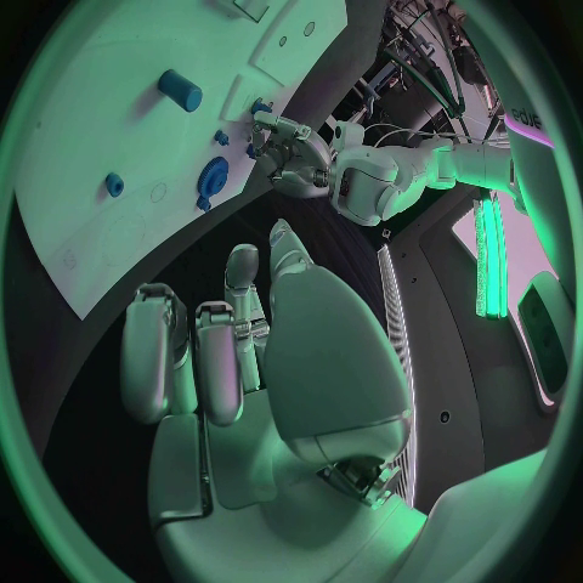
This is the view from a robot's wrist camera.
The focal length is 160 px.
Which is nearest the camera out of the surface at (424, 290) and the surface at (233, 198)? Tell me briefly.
I'd say the surface at (233, 198).
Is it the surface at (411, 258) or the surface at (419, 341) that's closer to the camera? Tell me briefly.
It looks like the surface at (419, 341) is nearer.
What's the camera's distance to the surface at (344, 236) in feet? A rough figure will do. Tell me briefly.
Its depth is about 6 ft.
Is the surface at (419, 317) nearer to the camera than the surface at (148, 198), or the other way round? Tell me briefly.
the surface at (148, 198)
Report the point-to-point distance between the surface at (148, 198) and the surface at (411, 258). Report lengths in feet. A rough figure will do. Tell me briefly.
Around 9 ft, point to point.
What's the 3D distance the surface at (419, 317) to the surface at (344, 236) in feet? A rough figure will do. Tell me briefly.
Somewhere around 4 ft.
